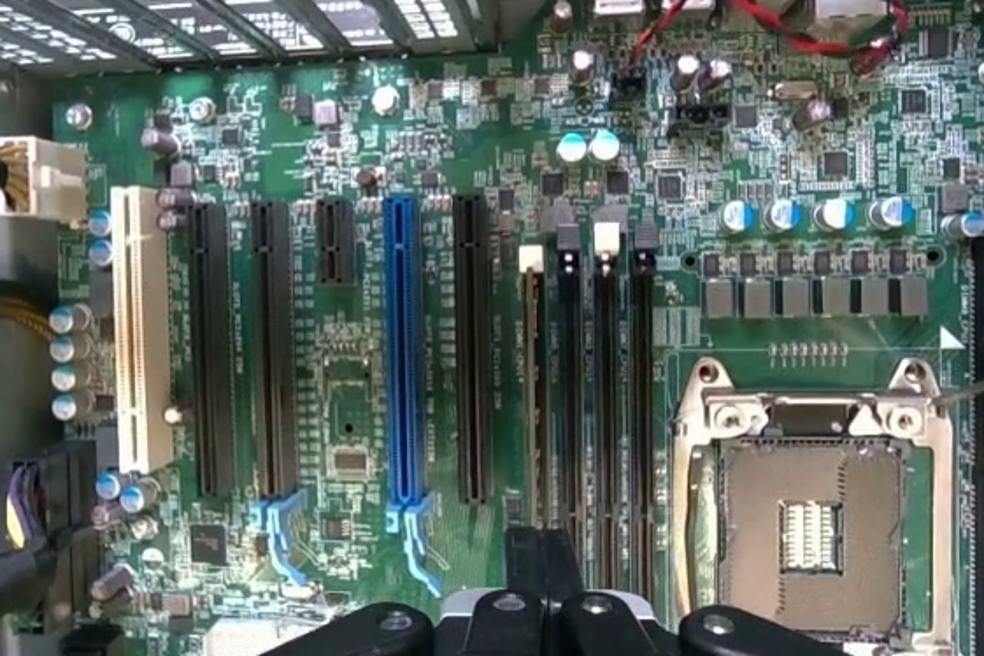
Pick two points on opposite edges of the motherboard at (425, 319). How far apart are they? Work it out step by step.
True size ≈ 26.9 cm
Edge pixels: (76, 320), (972, 318)
Apparent size = √((972 - 76)² + (320 - 318)²) = 896 px
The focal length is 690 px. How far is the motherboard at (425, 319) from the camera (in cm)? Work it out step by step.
Depth = focal length · true size / apparent size = 690 · 26.9 / 896 = 20.7 cm
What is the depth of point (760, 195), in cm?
19.7
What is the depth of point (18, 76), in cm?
21.4
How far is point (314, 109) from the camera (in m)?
0.210
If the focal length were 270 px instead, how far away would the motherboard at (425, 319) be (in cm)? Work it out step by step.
Depth = focal length · true size / apparent size = 270 · 26.9 / 896 = 8.1 cm
